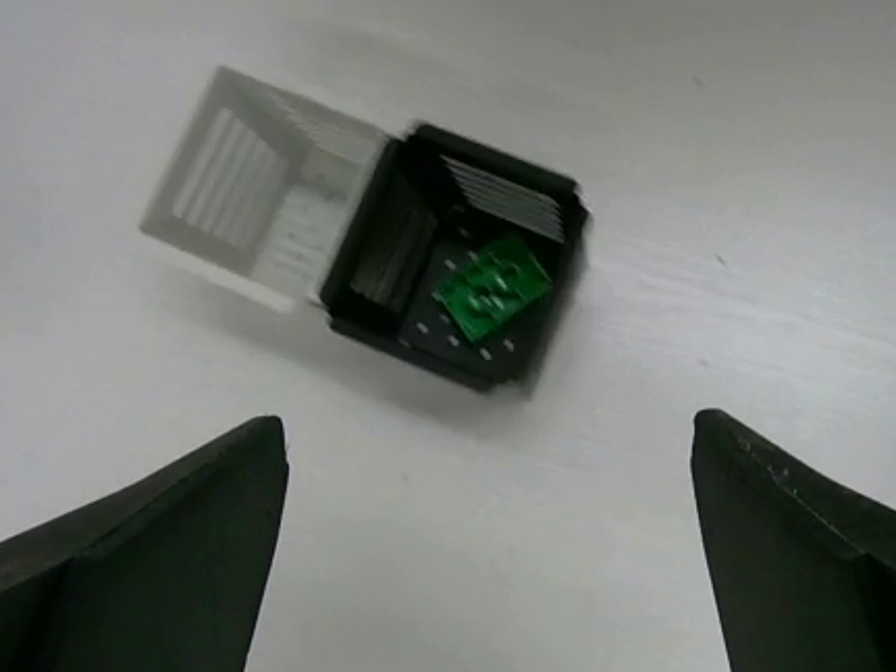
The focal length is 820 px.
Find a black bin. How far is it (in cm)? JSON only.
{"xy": [445, 194], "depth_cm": 37.7}
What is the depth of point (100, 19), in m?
0.449
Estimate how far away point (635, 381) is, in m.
0.396
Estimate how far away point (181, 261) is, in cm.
31.4
